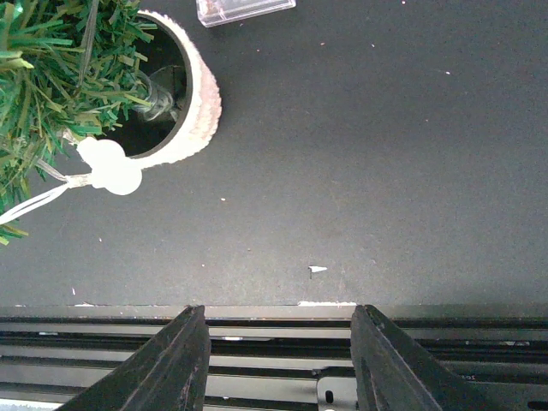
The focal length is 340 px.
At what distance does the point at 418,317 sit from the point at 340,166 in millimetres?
130

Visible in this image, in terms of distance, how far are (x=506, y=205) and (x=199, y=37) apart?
0.27 metres

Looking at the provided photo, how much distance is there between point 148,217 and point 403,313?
0.23m

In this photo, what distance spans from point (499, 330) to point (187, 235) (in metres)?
0.25

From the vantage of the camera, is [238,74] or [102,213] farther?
[102,213]

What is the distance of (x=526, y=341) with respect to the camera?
0.786 ft

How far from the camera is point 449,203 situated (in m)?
0.24

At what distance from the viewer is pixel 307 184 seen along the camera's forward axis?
266mm

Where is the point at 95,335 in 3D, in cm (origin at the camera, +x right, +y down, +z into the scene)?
(-17.9, 13.1, 33.9)

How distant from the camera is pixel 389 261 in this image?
0.26 m

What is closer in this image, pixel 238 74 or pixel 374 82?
pixel 374 82

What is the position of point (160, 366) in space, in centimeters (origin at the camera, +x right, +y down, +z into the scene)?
(-2.0, 2.9, 6.1)

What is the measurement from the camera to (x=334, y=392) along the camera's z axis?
26.4 centimetres

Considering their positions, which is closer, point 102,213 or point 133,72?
point 133,72

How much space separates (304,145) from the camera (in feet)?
0.87

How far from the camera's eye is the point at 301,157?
26.5cm

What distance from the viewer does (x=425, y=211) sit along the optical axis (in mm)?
247

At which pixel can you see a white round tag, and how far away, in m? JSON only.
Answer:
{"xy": [110, 167], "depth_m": 0.131}
